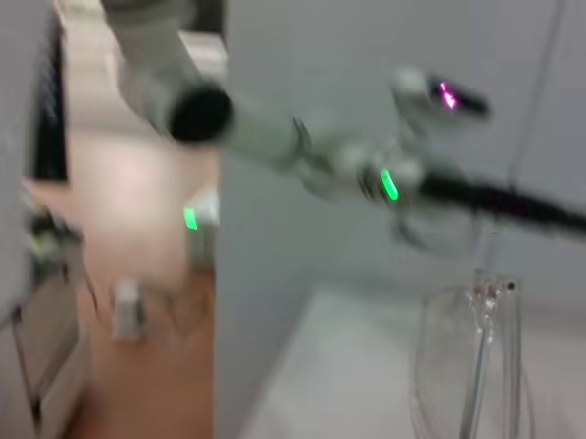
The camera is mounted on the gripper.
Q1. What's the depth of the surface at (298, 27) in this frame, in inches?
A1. 27.5

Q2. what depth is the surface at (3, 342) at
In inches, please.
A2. 44.2

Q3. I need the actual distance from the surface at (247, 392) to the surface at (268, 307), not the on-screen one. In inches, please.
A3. 7.1

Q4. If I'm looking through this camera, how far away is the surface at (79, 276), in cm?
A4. 139.8

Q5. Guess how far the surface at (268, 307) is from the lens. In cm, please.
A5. 85.8

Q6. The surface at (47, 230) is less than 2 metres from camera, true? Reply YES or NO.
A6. YES

